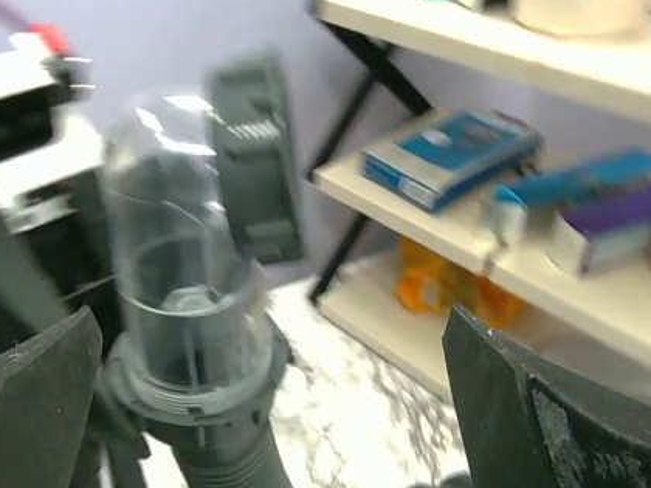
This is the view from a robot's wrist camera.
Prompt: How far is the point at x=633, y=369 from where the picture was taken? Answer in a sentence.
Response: It's about 72.9 cm away.

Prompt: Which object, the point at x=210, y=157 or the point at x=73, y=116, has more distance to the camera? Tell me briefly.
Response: Probably the point at x=73, y=116.

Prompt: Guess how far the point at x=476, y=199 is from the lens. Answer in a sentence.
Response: Its depth is about 67.1 cm.

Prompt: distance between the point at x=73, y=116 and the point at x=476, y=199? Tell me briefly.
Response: About 47.9 cm, straight-line.

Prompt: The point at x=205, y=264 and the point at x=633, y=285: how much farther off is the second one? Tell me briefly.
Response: 37.7 cm more distance.

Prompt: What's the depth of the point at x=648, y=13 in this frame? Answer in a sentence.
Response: It's roughly 49.2 cm from the lens.

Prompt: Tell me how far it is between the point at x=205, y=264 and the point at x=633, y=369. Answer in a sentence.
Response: It comes to 68.7 cm.

